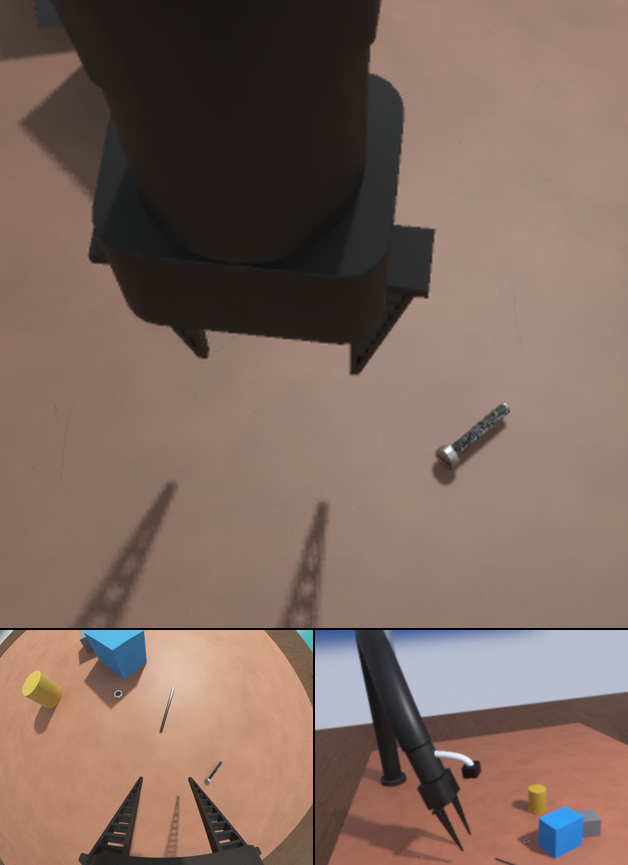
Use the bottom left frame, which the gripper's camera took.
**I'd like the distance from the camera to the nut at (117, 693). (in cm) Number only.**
20.2

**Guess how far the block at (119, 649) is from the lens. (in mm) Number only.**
139

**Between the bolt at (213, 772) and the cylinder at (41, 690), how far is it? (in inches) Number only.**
11.8

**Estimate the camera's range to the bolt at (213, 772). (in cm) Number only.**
18.9

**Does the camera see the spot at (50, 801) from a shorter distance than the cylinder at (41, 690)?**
Nope

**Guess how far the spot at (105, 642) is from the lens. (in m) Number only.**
0.133

